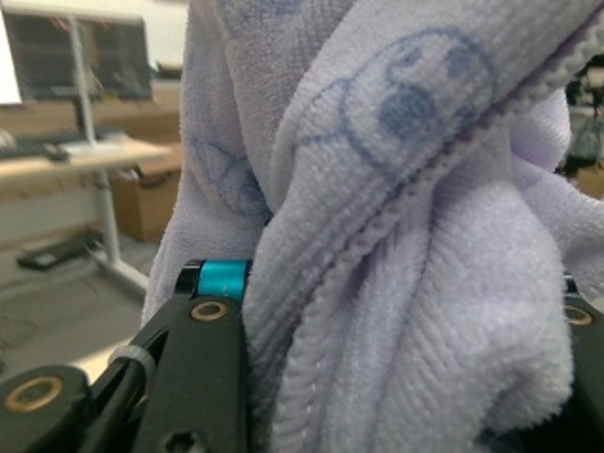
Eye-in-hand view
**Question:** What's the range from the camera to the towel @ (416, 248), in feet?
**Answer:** 0.2 feet

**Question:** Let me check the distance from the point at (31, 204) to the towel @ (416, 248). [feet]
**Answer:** 6.4 feet

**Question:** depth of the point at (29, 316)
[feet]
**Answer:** 5.4 feet

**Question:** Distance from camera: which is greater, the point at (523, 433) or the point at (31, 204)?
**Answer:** the point at (31, 204)

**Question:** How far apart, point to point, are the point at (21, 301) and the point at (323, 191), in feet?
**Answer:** 6.8 feet

